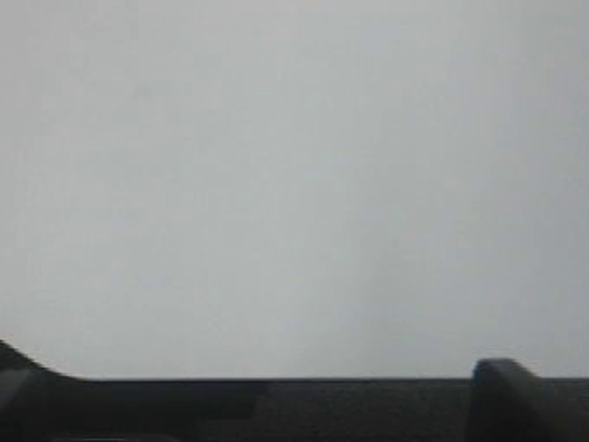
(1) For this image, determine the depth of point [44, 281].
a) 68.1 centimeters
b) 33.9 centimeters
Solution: b
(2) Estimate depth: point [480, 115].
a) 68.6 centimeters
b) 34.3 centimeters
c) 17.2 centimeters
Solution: b
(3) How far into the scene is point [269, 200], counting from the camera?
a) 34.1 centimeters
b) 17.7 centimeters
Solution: a
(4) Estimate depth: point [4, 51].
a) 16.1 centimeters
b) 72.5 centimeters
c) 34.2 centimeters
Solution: c
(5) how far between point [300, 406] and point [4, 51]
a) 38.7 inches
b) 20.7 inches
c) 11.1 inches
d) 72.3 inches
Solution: a
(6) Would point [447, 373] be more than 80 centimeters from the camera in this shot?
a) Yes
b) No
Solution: b
